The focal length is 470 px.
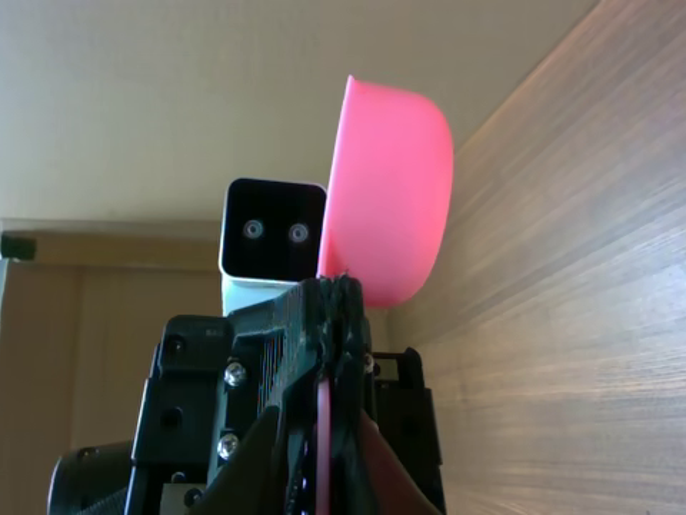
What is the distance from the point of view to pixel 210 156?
671 millimetres

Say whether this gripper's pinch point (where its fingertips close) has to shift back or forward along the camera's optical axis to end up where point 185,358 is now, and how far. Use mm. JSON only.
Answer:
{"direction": "forward", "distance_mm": 58}

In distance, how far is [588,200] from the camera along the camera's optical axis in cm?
49.0

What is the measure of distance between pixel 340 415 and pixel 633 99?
1.575 feet

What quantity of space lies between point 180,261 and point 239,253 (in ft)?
2.509

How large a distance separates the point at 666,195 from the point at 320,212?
1.190 feet

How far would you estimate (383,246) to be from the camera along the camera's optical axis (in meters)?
0.113

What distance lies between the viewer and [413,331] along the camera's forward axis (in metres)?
0.867

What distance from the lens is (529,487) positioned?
0.560 meters

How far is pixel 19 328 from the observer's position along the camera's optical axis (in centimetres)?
81.1

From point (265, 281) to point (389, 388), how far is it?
0.061 metres

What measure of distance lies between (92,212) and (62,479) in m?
0.731

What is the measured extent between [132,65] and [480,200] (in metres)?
0.481

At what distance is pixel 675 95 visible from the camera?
1.328 feet

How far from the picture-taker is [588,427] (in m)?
0.480

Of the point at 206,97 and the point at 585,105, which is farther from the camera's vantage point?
the point at 206,97

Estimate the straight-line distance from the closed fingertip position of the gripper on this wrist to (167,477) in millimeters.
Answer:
79

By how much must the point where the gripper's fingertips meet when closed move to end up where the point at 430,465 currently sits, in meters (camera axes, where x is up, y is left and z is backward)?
(-0.034, -0.035, -0.061)

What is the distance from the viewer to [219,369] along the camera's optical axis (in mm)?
153

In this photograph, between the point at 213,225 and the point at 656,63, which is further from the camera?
the point at 213,225

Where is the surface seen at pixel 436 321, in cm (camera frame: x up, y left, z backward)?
(-10.6, -15.5, -78.5)

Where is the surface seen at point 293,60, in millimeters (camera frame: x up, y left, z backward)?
(218, 55, -510)

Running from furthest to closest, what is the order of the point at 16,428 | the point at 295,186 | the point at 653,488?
the point at 16,428 > the point at 653,488 > the point at 295,186

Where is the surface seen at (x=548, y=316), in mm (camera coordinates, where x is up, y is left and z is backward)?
(-67, -232, -539)

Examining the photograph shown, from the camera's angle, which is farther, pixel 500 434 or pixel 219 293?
pixel 219 293

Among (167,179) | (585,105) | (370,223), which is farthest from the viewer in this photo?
(167,179)

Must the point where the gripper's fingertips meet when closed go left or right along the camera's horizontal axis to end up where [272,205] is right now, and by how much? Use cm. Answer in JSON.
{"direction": "left", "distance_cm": 2.3}
